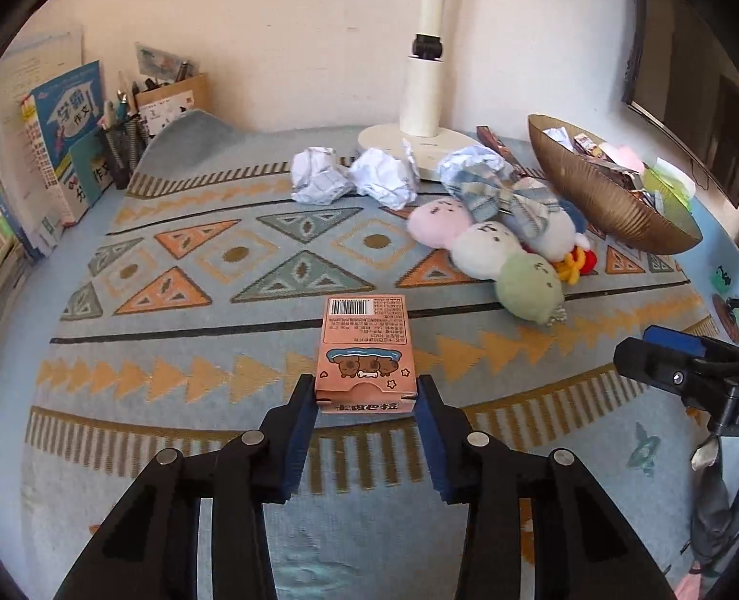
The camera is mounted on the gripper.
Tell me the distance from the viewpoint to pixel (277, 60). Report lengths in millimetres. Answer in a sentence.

It's about 270 mm away.

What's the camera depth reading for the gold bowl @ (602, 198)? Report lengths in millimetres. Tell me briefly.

Roughly 189 mm from the viewpoint.

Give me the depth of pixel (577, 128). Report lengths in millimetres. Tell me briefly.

Somewhere near 306 mm.

